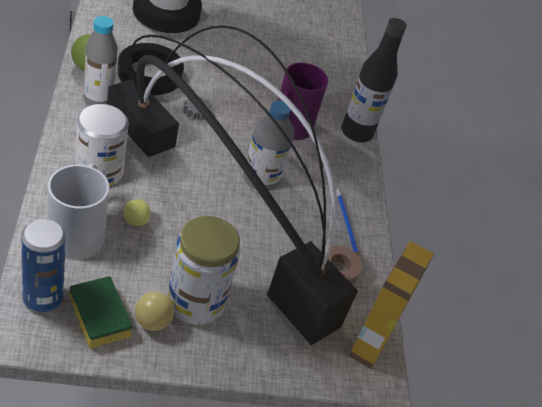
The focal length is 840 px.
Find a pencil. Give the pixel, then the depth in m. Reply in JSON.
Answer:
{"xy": [346, 221], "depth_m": 1.324}

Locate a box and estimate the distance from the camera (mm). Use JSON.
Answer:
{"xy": [390, 303], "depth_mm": 1055}

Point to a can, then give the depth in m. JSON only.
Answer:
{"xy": [43, 264], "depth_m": 1.031}

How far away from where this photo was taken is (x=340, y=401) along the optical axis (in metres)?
1.108

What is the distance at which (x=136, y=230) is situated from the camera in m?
1.235

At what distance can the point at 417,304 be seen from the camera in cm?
236.0

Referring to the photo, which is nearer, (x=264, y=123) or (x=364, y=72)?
(x=264, y=123)

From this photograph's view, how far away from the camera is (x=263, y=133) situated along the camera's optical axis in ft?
4.154

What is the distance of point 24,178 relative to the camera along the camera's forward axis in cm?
238.3

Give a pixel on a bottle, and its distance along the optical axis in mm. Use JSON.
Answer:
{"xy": [270, 146], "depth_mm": 1271}

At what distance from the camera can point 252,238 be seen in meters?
1.269

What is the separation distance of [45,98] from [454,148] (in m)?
1.359

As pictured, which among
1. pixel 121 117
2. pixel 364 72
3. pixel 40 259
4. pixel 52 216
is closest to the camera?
pixel 40 259

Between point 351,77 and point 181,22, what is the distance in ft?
1.096

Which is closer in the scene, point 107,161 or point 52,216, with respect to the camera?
point 52,216

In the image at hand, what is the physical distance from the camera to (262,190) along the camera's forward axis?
3.475ft

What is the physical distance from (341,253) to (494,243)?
1.453 m

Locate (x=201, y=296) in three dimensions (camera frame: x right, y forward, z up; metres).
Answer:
(-0.090, 1.090, -0.120)

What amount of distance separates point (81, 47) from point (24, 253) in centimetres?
49.7

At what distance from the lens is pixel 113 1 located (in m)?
1.603

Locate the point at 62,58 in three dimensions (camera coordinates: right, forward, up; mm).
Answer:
(-688, 2768, 479)
